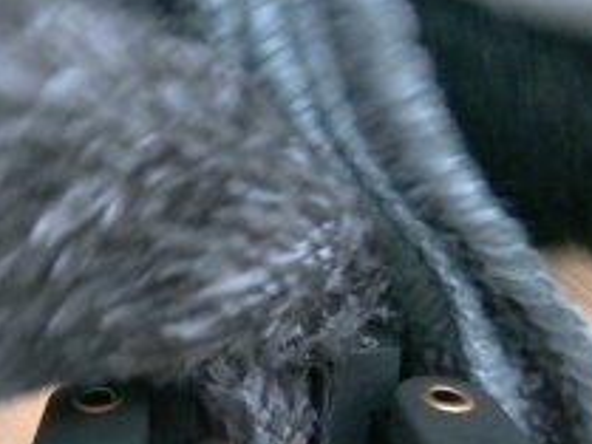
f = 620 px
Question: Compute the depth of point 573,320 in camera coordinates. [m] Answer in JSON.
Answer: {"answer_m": 0.095}

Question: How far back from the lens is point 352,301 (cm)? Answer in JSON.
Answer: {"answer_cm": 8.3}

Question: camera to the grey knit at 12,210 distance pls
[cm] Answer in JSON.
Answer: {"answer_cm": 6.4}

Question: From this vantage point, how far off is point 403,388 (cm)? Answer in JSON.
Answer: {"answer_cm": 7.6}

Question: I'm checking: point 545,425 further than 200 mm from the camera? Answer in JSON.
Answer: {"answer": false}

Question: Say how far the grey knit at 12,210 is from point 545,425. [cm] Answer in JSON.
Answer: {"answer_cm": 8.2}

